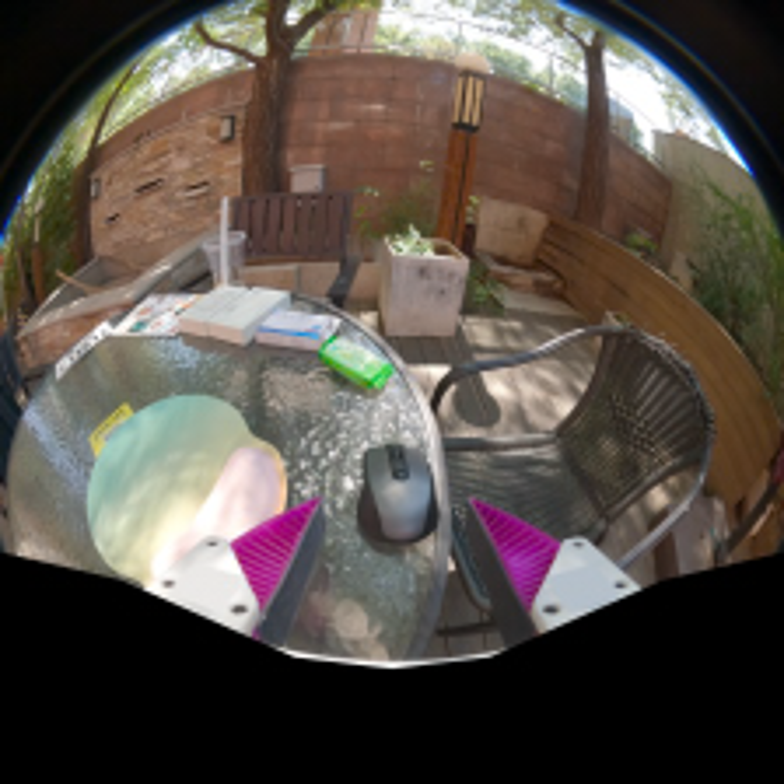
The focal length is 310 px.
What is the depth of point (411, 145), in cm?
235.7
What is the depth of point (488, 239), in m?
2.936
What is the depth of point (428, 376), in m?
1.529
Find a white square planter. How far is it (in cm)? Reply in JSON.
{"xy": [418, 295], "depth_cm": 161.6}
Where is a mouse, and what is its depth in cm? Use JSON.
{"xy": [397, 495], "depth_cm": 21.8}
